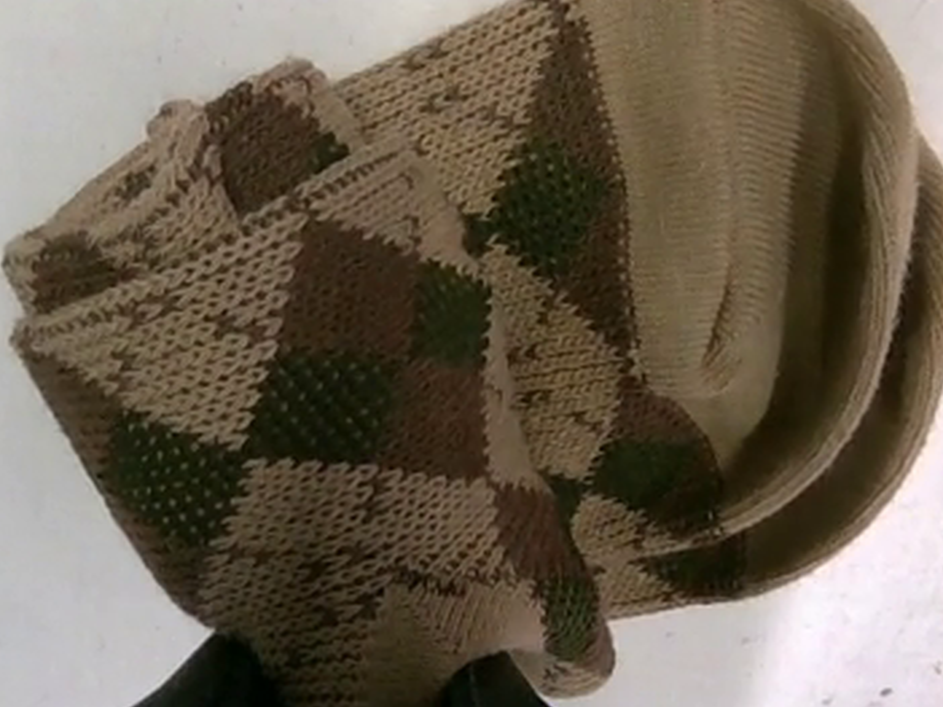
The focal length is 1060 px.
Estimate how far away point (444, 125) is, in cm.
12.6
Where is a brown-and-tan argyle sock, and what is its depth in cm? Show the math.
Location: (527, 334)
Endpoints: (159, 580), (938, 167)
Span in pixels = √((938 - 159)² + (580 - 167)²) = 882 px
True span ≈ 10.4 cm
Depth = focal length × true span / span in pixels = 1060 × 10.4 / 882 = 12.5 cm
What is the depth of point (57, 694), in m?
0.180
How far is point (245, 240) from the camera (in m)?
0.101
